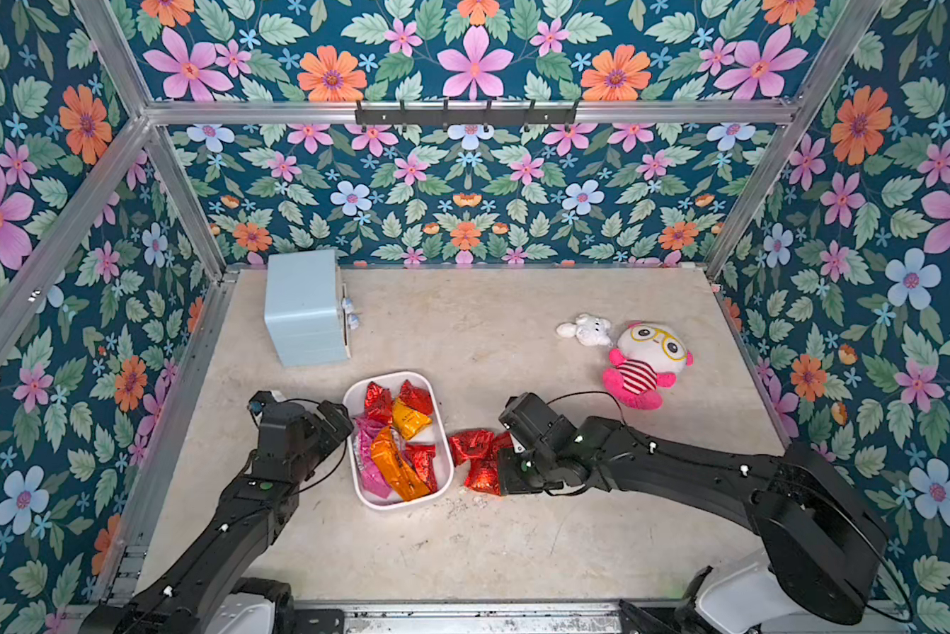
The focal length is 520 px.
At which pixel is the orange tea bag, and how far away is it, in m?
(384, 449), 0.867 m
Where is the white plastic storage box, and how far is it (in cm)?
(403, 451), 89.5 cm
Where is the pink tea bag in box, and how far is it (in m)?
(372, 479), 0.853 m
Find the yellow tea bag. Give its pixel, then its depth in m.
(410, 423), 0.921 m
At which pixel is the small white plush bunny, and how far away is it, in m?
(588, 329), 1.065 m
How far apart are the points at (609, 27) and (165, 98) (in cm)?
78.7
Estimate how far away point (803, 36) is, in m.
0.865
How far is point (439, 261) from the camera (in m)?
1.254
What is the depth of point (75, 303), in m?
0.812
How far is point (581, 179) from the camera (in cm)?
108.7
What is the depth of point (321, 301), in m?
0.944
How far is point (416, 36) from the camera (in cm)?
86.0
